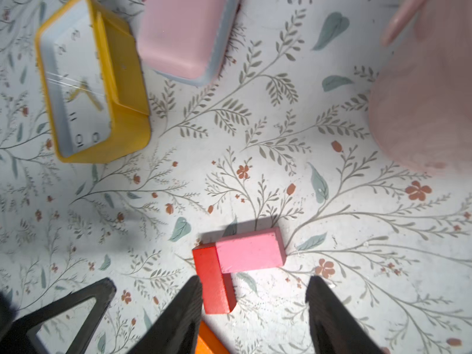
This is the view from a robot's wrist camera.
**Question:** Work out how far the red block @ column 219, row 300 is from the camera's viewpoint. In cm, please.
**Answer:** 18.7 cm.

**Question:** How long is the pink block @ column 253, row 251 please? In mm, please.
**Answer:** 62 mm.

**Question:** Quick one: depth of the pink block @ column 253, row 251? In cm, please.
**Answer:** 17.4 cm.

